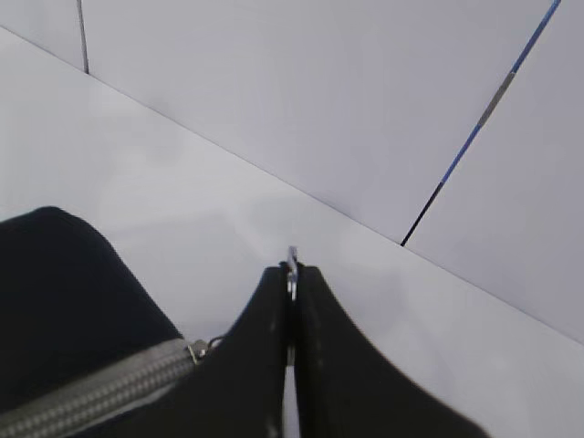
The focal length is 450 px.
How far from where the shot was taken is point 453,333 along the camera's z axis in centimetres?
38.5

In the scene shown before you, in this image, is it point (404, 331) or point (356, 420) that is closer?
point (356, 420)

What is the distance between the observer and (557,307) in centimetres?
40.8

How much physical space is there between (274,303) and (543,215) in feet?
1.106

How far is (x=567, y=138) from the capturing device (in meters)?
0.319

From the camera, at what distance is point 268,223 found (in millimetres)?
426

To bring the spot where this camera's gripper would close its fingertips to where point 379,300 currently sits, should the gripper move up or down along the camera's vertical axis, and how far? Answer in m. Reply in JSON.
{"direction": "down", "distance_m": 0.061}

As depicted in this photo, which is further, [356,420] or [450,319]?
[450,319]

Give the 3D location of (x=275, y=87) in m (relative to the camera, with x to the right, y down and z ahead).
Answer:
(-0.018, -0.107, 0.416)

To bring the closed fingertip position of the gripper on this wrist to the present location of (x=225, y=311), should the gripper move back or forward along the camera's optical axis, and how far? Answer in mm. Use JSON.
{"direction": "forward", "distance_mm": 230}

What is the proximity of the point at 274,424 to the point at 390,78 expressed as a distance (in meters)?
0.335

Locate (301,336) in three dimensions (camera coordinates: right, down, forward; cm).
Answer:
(0.2, 2.8, 9.5)

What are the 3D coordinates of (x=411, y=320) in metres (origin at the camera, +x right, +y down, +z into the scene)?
(0.100, 0.101, 0.385)

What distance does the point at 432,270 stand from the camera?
1.413 feet

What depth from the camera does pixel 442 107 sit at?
35.1 centimetres

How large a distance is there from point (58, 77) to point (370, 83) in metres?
0.358

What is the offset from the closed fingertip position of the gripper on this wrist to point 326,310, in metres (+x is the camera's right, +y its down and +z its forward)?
(0.008, -0.003, -0.029)

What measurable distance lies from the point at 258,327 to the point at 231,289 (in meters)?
0.287

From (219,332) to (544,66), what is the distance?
294 millimetres

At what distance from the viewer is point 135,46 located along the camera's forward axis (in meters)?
0.467

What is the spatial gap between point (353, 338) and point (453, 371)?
319mm

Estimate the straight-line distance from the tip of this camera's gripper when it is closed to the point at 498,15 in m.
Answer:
0.266

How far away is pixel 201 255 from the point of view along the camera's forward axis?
38.3cm

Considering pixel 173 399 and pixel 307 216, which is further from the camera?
pixel 307 216

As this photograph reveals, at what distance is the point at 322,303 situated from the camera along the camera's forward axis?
0.095m
